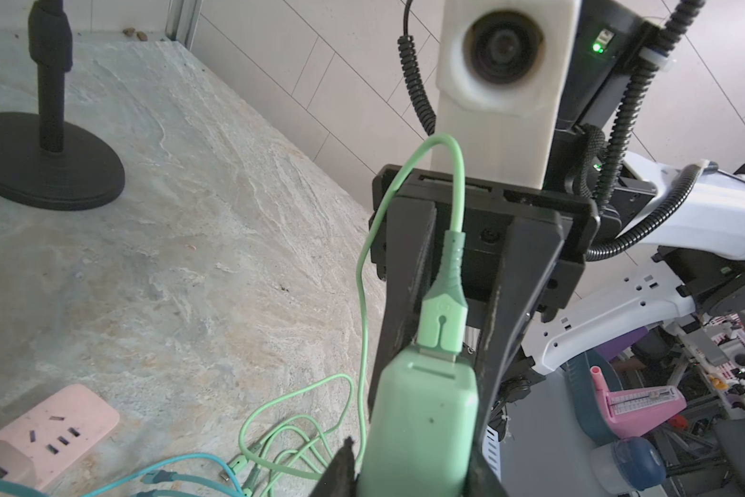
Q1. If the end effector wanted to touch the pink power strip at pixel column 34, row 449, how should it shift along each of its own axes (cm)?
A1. Move the gripper 26 cm to the left, 11 cm down and 8 cm forward.

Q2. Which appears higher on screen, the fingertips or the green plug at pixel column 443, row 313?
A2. In the picture, the green plug at pixel column 443, row 313 appears higher than the fingertips.

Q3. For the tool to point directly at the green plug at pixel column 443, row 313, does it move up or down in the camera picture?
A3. Up, in its own frame.

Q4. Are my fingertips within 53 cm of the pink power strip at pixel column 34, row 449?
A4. Yes

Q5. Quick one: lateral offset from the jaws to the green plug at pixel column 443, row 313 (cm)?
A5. Roughly 1 cm to the right.

